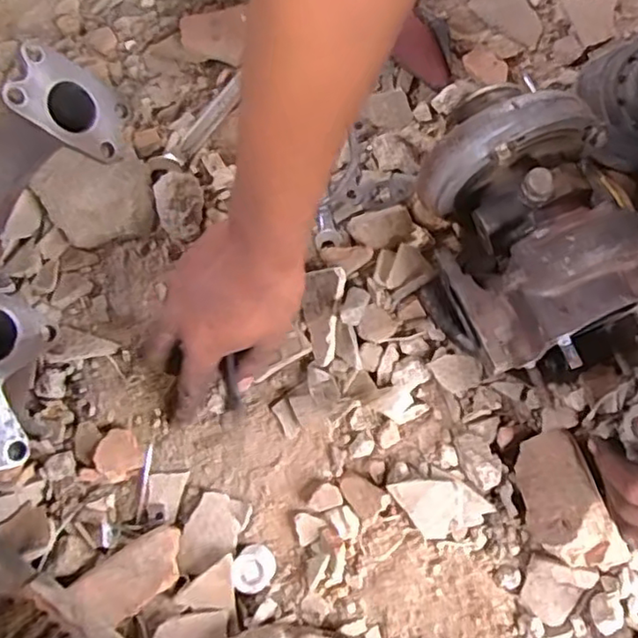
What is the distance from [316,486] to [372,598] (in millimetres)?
87

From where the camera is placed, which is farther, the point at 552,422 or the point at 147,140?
the point at 147,140

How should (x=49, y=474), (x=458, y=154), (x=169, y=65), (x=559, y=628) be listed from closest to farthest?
(x=458, y=154) → (x=559, y=628) → (x=49, y=474) → (x=169, y=65)

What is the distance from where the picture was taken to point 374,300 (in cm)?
50.6

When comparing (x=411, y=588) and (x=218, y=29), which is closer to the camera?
(x=411, y=588)

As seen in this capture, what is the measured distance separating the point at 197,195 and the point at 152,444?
0.638ft

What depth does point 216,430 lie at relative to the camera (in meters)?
0.51

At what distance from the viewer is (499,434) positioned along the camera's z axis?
0.48 m

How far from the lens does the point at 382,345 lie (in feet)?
1.63

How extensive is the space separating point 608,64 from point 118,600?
1.749 feet

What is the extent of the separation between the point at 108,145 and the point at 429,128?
0.836 ft

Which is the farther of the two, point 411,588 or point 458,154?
point 411,588

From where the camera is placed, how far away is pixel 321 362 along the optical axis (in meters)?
0.50

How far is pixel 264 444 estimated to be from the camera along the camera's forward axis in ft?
1.65

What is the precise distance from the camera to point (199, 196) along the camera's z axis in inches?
20.51

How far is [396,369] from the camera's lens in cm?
49.8

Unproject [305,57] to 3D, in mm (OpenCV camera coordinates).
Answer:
(-6, -122, 291)

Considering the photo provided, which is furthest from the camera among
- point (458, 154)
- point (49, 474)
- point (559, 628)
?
point (49, 474)

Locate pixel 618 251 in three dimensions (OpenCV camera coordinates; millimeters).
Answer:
(173, -39, 352)

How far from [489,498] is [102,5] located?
1.742 ft

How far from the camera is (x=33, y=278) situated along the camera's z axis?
0.53 m

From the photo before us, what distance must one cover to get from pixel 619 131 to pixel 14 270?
48.4cm

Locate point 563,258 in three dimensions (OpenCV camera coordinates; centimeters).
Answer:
(14.0, -3.4, 35.2)
